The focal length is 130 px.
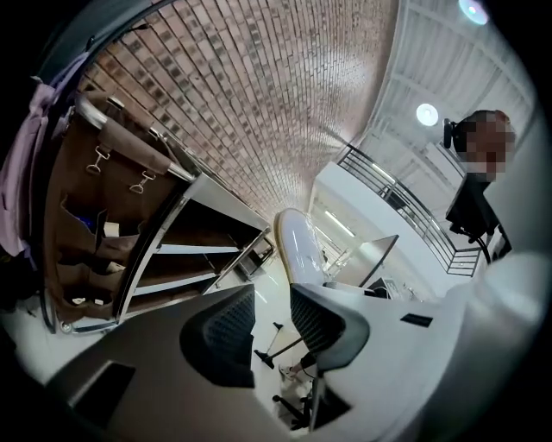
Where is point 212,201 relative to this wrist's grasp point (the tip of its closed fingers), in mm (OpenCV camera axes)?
(-203, -104, 288)

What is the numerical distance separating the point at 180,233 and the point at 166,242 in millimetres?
120

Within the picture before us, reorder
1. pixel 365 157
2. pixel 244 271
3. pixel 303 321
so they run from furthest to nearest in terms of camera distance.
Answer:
pixel 365 157 → pixel 244 271 → pixel 303 321

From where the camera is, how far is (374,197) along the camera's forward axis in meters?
2.444

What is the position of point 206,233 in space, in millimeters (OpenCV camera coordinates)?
(-409, 102, 749)

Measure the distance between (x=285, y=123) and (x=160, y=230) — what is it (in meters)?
1.245

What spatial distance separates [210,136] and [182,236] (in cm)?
60.8

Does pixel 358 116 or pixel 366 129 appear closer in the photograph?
pixel 358 116

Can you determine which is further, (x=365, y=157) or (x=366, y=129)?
(x=366, y=129)

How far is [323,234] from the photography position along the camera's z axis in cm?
466.3

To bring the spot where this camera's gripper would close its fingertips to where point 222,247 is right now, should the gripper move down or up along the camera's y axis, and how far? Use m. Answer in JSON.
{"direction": "down", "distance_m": 0.136}

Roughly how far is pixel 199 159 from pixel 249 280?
77.05 inches

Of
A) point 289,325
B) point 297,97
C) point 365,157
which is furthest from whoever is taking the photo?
point 365,157

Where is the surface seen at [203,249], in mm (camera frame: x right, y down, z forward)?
(-347, 161, 601)

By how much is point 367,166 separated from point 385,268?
2943 millimetres

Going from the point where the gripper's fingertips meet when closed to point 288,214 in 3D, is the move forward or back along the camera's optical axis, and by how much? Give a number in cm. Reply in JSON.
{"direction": "forward", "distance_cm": 18.9}

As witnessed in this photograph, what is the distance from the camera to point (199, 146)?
2.230ft

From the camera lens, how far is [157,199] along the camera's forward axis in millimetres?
265

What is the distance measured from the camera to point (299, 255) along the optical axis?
236 mm

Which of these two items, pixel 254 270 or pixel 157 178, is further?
pixel 254 270

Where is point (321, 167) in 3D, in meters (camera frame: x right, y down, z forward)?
(1.051, -1.090, 2.631)

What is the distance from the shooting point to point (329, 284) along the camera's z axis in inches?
8.02

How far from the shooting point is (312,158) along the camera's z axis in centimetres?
201.8

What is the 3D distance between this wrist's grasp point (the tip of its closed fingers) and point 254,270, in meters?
2.172

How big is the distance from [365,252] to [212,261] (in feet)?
5.789

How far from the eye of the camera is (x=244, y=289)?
0.087 metres

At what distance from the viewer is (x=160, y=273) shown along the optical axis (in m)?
0.556
